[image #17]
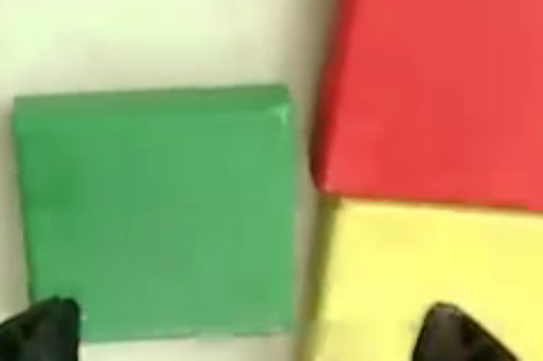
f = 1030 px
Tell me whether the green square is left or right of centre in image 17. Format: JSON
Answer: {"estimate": "left"}
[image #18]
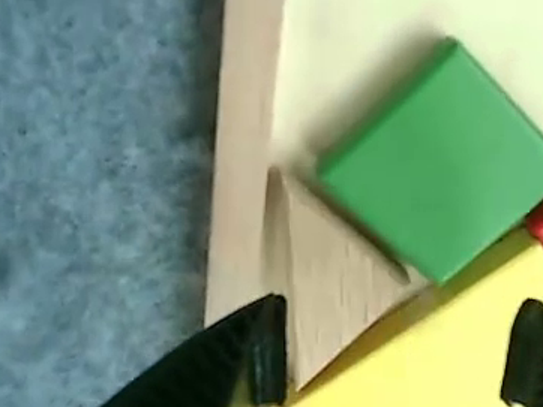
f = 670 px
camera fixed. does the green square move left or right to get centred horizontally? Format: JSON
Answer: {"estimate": "left"}
